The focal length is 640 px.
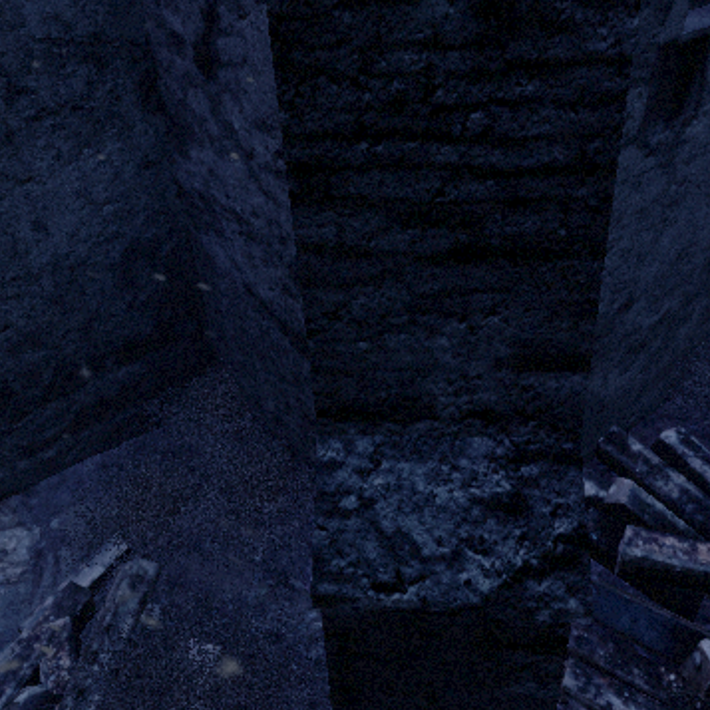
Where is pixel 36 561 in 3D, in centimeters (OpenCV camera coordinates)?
(-208, 132, 415)

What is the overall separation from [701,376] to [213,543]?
11.9 ft

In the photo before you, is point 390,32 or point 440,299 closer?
point 390,32

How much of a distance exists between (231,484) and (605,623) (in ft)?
7.59

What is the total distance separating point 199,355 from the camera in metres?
5.06

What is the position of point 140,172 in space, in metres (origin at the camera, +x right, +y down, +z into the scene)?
(-1.46, -1.24, 4.06)

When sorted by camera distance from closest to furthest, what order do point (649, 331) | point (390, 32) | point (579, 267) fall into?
point (390, 32) < point (579, 267) < point (649, 331)

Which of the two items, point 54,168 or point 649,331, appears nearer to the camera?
point 54,168

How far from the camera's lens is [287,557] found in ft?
13.7

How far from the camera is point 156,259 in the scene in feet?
14.5

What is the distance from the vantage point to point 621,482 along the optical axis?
4.08 meters

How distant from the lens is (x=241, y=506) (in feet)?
13.4

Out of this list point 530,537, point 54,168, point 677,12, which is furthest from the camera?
point 54,168

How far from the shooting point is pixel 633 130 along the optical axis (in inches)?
128

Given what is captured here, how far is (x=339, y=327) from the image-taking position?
1.40m

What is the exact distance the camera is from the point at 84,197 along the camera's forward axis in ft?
12.8

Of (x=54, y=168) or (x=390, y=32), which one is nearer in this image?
(x=390, y=32)

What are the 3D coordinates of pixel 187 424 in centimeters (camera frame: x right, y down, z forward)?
(-129, 51, 486)

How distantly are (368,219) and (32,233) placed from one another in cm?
333

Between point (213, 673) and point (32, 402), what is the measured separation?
7.30ft

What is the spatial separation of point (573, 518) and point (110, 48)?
3634mm

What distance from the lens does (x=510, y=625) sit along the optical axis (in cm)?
169

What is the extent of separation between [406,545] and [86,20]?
3516mm
